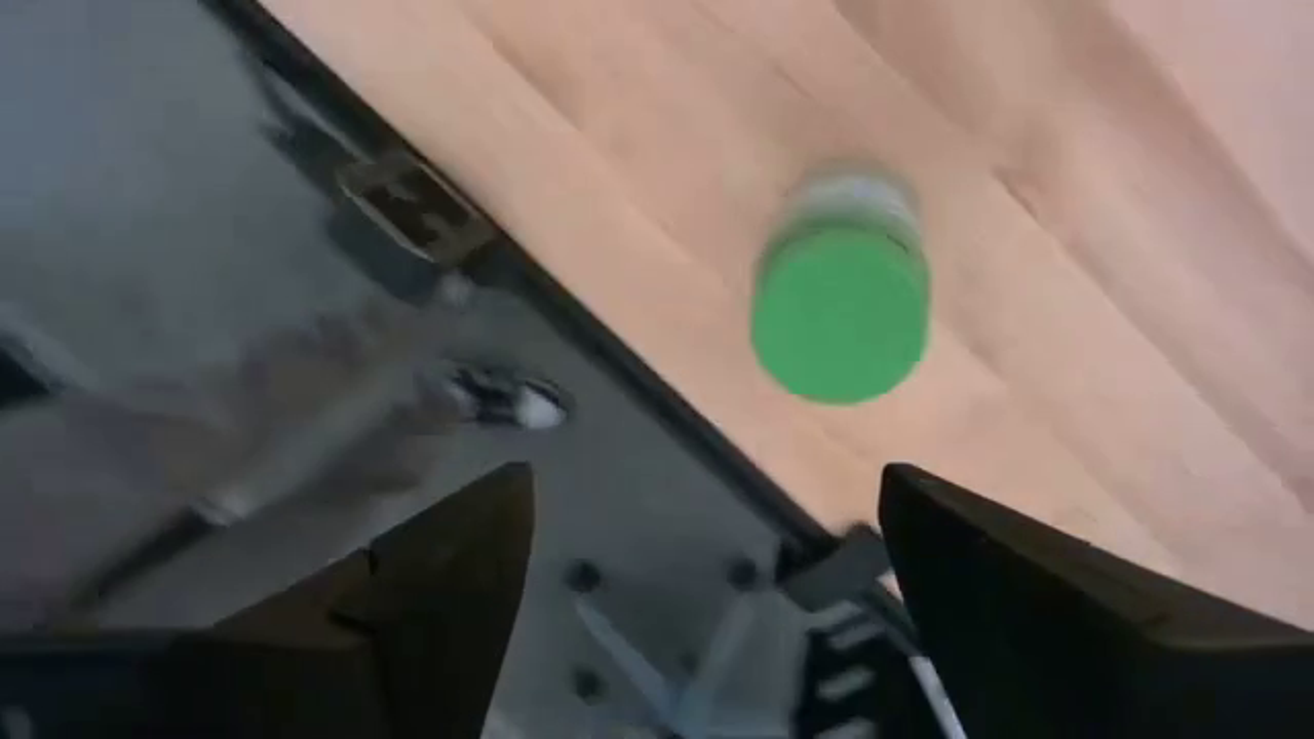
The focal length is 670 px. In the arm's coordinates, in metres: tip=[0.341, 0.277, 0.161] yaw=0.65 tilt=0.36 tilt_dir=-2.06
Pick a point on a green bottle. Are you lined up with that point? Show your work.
Green bottle: at (842, 308)
Where the gripper would land: (782, 322)
Offset right in the picture ≈ 0.014 m
Offset up in the picture ≈ 0.006 m
Picture right, in the arm's axes = (cos(yaw), sin(yaw)) = (cos(0.65), sin(0.65)) = (0.796, 0.605)
Picture up, in the arm's axes = (-sin(yaw), cos(yaw)) = (-0.605, 0.796)
Move = offset right × picture right + offset up × picture up = 0.014 × (0.796, 0.605) + 0.006 × (-0.605, 0.796) = (0.008, 0.013) m
Goal = tip + move = (0.341, 0.277) + (0.008, 0.013) = (0.349, 0.290) m
Distance to move = √(0.008² + 0.013²) = 0.015 m
Lined up (within 0.02 m)? 0.015 < 0.02, so yes
